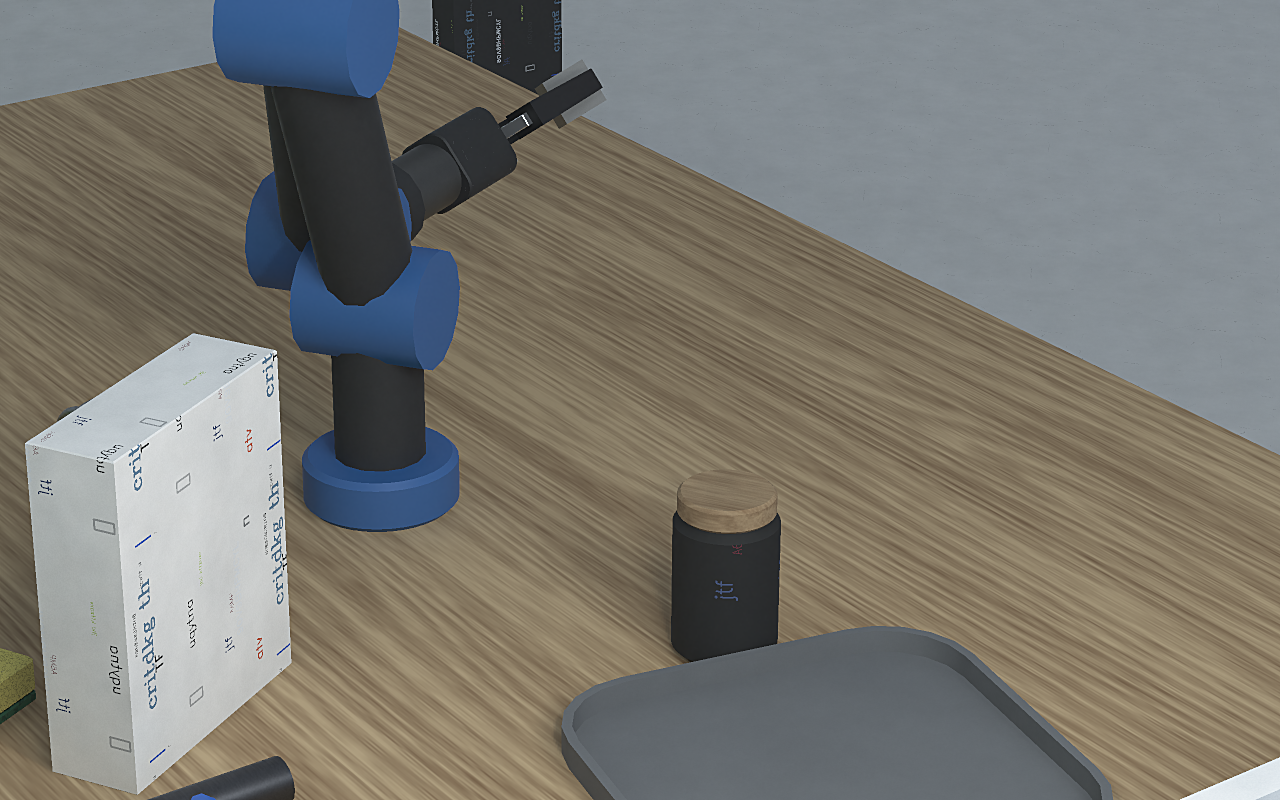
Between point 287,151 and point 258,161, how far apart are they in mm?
750

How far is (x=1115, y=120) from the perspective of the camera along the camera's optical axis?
4.661 metres

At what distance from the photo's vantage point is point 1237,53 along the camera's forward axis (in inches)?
195.23

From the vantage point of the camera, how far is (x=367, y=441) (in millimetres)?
1981

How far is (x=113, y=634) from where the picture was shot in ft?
5.439

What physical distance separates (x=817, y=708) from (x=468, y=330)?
601 mm

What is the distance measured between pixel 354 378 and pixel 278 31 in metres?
0.276

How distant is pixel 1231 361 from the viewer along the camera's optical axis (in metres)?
3.843

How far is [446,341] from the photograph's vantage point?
6.509 feet

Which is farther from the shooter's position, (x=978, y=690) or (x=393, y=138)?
(x=393, y=138)

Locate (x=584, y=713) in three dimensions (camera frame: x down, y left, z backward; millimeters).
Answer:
(180, 32, -1765)

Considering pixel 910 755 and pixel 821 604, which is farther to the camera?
pixel 821 604

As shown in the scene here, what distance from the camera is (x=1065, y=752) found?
67.56 inches

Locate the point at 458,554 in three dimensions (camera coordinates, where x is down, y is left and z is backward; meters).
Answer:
(0.098, 0.116, -1.960)

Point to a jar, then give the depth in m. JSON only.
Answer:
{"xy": [725, 565], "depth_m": 1.791}

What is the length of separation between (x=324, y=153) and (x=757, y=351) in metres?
0.509

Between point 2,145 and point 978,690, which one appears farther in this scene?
point 2,145

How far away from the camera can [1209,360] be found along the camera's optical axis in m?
3.845
